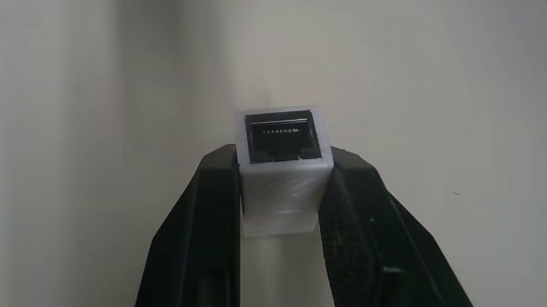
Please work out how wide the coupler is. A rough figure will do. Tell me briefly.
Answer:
2 cm
